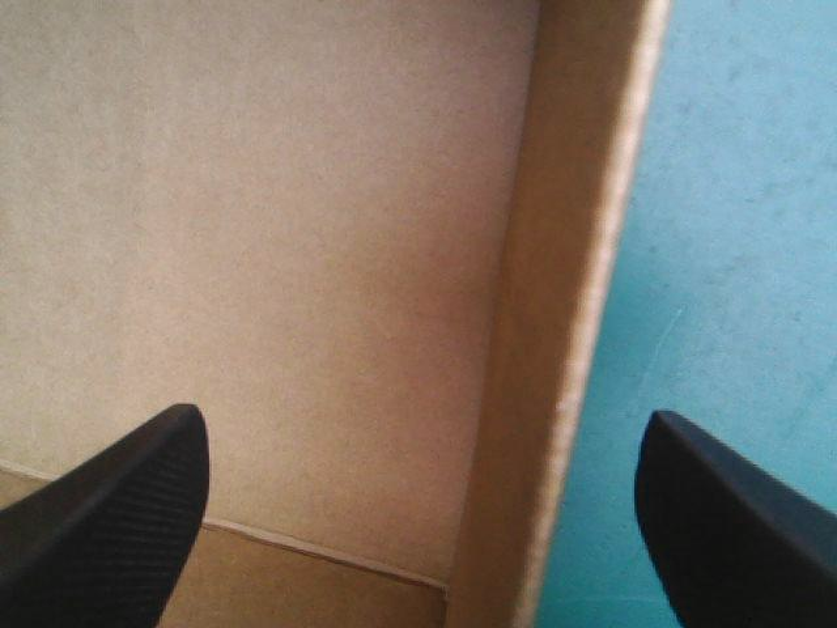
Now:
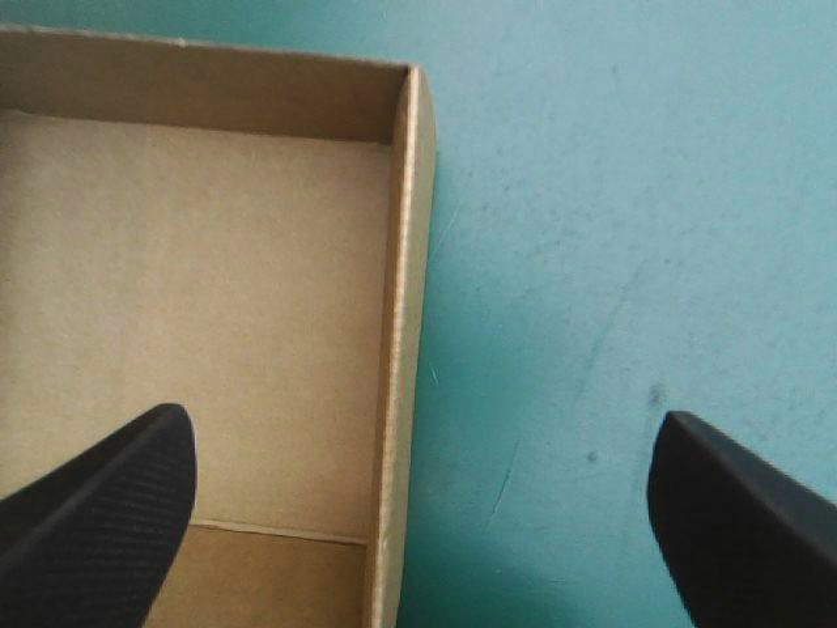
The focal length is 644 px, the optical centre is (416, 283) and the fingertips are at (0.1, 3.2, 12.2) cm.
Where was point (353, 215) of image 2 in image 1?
[458, 108]
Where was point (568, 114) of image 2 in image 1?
out of view
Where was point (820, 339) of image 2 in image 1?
out of view
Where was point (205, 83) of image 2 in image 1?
out of view
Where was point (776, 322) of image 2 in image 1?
out of view
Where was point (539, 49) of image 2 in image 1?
out of view
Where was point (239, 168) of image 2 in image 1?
[282, 12]
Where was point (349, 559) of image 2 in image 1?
[421, 604]
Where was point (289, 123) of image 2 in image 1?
out of view
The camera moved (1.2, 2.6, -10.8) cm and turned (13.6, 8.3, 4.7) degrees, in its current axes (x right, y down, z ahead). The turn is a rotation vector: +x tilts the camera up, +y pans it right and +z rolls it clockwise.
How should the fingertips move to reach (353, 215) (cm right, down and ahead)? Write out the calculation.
In image 1: (458, 108)
Lens distortion: small
Corrected for the turn = (458, 108) rotated by (-13.6, -8.3, -4.7) degrees = (357, 266)
Parallax in y = 266 - 215 = 51 px
Pixels from centre = 266 - 283 = -17 px
Depth = (focal length * move down - pixels from centre * move ahead) / parallax = (644 * 2.6 - (-17) * (-10.8)) / 51 = (1674.4 - 183.6) / 51 = 1490.8 / 51 = 29.2 cm
Right of the camera = (x - centre x) * depth / focal length = (353 - 416) * 29.2 / 644 = -2.9 cm
Down from the camera = (y - centre y) * depth / focal length = (215 - 283) * 29.2 / 644 = -3.1 cm
From the fingertips = (right, down, depth) - fingertips = (-2.9, -3.1, 29.2) - (0.1, 3.2, 12.2) = (-3.0, -6.3, 17.0) cm
Between the fingers? no
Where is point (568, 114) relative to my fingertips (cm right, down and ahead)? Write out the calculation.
In image 1: out of view, so can't triangulate
Depth: about 28.6 cm
Right of the camera = (x - centre x) * depth / focal length = (568 - 416) * 28.6 / 644 = 6.8 cm
Down from the camera = (y - centre y) * depth / focal length = (114 - 283) * 28.6 / 644 = -7.5 cm
From the fingertips = (right, down, depth) - fingertips = (6.8, -7.5, 28.6) - (0.1, 3.2, 12.2) = (6.7, -10.7, 16.4) cm
Between the fingers? no
